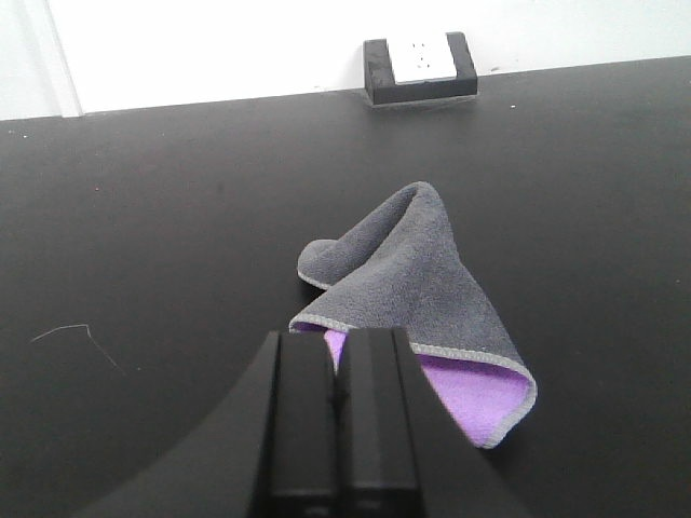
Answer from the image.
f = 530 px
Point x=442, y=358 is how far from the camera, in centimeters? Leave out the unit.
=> 26.5
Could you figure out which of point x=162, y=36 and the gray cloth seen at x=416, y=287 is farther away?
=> point x=162, y=36
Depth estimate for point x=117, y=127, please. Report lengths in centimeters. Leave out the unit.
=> 72.6
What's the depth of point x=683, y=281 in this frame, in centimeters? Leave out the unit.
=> 37.0
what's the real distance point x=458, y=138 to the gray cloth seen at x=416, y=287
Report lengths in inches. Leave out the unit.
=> 14.7
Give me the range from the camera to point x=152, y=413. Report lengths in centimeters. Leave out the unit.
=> 29.9
